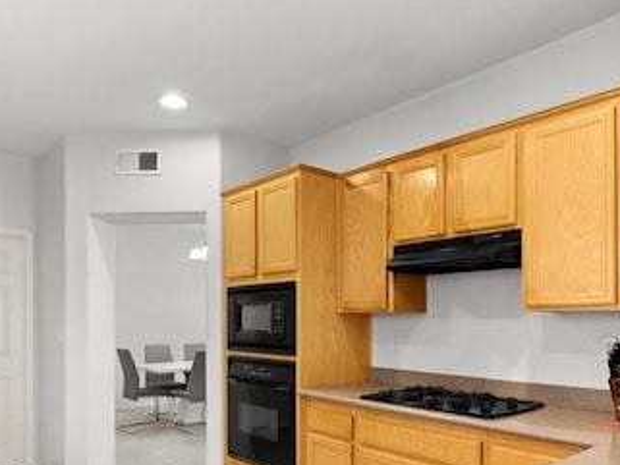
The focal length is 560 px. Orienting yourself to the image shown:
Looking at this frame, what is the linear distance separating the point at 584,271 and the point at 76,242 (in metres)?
3.42

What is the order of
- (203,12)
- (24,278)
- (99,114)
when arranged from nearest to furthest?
(203,12)
(99,114)
(24,278)

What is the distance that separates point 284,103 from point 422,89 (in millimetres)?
864

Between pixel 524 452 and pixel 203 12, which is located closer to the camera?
pixel 524 452

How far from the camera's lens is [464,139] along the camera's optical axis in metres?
2.94

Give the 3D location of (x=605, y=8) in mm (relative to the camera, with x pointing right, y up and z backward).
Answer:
(1300, 970, -2616)

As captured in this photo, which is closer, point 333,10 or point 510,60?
point 333,10

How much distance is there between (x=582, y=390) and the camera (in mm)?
2636

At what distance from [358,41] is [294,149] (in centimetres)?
181

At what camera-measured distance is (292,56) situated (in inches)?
121

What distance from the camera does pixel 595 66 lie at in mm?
2764

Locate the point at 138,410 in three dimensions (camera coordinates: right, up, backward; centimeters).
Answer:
(-235, -243, -734)

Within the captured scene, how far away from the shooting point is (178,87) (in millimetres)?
3433

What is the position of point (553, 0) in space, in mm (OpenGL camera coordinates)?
(1044, 980, -2554)

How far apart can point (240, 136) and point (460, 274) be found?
203cm

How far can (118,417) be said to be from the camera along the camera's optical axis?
681cm

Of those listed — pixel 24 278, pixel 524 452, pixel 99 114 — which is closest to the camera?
pixel 524 452

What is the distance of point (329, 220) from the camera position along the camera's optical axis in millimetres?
3613

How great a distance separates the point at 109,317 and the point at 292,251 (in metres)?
1.78

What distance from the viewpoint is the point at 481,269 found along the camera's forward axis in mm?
3041

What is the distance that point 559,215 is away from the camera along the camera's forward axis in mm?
2505

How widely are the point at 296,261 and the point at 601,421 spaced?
1832 millimetres

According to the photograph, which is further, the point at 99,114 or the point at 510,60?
the point at 99,114
